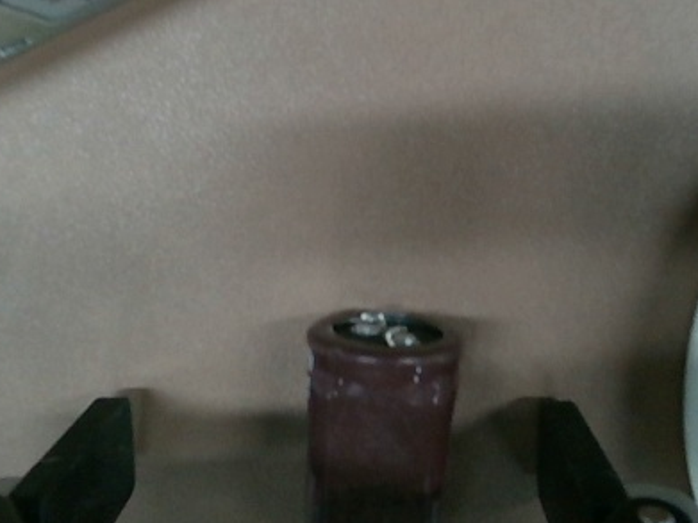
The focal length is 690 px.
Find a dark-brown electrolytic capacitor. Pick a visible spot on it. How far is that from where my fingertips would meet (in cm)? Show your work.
Where the fingertips would meet: pixel (335, 438), depth ≈ 16.4 cm
Dark-brown electrolytic capacitor: pixel (381, 429), depth ≈ 12.2 cm
Forward = object depth - fingertip depth = 12.2 - 16.4 = -4.2 cm
Right of the fingertips ≈ 1.1 cm
Down from the fingertips ≈ -1.8 cm
Straight-line distance = sqrt(forward^2 + right^2 + down^2) = sqrt((-4.2)^2 + 1.1^2 + (-1.8)^2) = 4.7 cm
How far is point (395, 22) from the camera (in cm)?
14.3
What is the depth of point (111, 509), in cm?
14.0
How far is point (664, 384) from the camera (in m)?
0.144
